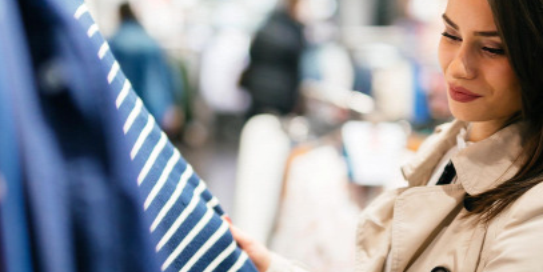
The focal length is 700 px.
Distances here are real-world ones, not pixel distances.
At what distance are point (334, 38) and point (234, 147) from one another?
1555mm

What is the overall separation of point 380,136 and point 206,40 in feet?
20.7

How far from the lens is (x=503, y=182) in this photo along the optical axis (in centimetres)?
97

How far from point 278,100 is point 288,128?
2736 mm

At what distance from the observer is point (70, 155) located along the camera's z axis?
0.54m

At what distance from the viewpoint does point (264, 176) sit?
2517 millimetres

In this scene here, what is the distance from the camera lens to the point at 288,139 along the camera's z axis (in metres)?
2.59

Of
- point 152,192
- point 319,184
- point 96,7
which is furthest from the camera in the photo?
point 96,7

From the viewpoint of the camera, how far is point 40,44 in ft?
1.82

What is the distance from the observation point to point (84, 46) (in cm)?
56

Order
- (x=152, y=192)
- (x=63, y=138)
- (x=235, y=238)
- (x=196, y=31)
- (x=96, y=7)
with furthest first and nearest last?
(x=196, y=31) → (x=96, y=7) → (x=235, y=238) → (x=152, y=192) → (x=63, y=138)

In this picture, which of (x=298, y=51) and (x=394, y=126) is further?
(x=298, y=51)

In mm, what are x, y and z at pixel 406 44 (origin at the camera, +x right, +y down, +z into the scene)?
(1332, -903, 6896)

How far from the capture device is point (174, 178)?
35.4 inches

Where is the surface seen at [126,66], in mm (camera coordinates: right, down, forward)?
(-1033, -498, 4994)

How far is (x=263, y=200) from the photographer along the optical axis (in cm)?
250

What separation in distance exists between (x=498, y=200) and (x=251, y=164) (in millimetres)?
1660

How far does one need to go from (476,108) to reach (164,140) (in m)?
0.44

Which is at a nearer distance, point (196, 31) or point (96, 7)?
point (96, 7)

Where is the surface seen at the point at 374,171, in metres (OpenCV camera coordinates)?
(0.35, 0.12, 2.37)

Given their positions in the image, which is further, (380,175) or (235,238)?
(380,175)

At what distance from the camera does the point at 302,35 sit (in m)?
5.53

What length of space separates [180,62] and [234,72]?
555 millimetres
